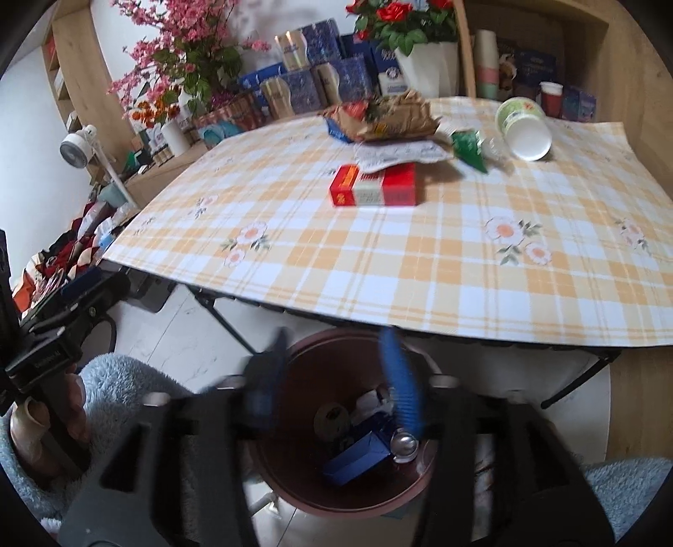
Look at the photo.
Do you see a green packet anywhere? Yep
Find a brown bin and give the pixel. (302, 474)
Tell me if the blue box @ (358, 458) is nearer to the camera than 6 inches. Nope
From where this photo was taken, how far away is the crumpled brown paper bag, in inches? 10.5
